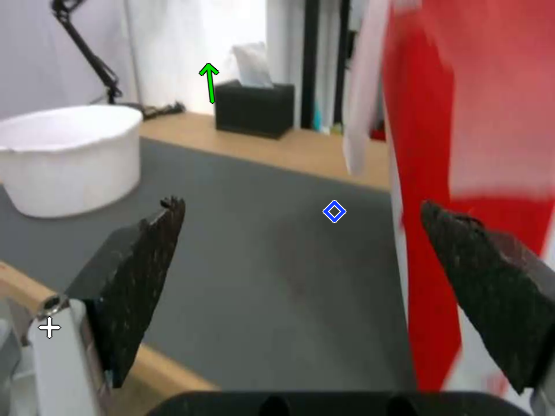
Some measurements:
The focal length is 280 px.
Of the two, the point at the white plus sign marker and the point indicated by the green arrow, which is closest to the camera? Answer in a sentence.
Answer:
The point at the white plus sign marker is closer.
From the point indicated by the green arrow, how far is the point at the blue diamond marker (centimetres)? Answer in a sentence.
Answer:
My estimate is 64.2 cm.
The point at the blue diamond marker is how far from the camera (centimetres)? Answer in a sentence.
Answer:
That's 49.9 cm.
